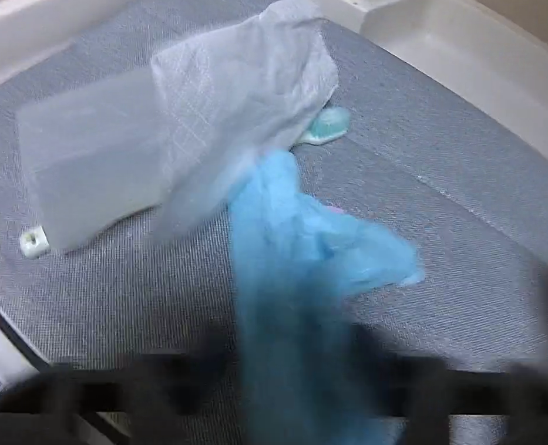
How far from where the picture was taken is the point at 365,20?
31.7 centimetres

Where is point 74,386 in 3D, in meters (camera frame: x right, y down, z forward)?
(-0.041, 0.033, 0.078)

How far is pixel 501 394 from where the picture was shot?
74mm

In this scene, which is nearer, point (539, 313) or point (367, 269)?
point (367, 269)

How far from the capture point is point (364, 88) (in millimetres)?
294

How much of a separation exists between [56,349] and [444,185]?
22.8cm

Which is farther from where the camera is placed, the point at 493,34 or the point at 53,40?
the point at 493,34

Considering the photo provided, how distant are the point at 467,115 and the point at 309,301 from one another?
228mm

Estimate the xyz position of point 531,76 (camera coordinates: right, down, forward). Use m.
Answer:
(0.235, -0.136, 0.339)

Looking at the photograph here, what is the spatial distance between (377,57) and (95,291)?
264mm

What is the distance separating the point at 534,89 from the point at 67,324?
0.407 meters

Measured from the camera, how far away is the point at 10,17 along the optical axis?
23.4 centimetres

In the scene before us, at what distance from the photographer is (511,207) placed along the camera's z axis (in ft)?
0.835

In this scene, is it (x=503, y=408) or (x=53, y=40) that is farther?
(x=53, y=40)

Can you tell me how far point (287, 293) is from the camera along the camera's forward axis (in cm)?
15.2

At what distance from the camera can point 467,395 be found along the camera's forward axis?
81 millimetres

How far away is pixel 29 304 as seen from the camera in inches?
6.95

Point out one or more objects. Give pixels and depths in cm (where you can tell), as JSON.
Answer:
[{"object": "crumpled white tissue", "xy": [244, 83]}, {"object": "blue glove", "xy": [303, 259], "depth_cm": 16.0}, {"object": "grey mat", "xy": [479, 188], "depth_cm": 25.8}]
